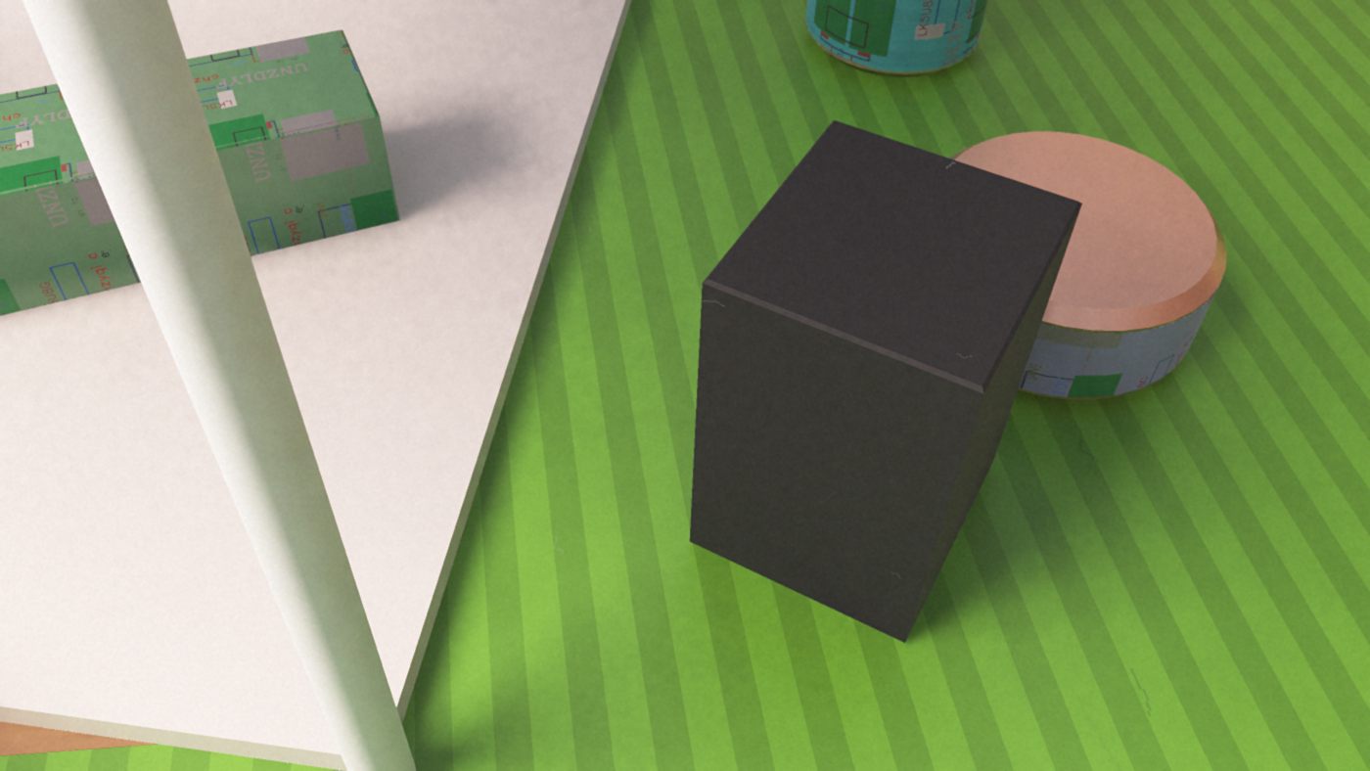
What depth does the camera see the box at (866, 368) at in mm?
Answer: 227
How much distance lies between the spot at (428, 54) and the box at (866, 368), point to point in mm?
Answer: 265
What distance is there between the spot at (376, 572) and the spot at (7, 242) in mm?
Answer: 141
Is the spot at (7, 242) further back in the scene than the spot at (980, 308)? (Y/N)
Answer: Y
